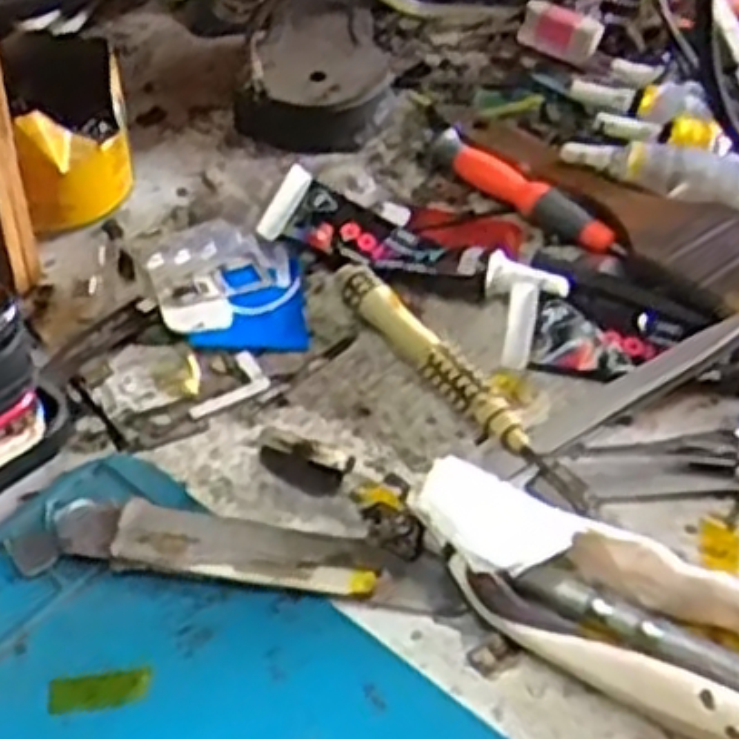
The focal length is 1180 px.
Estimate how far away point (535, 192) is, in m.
0.44
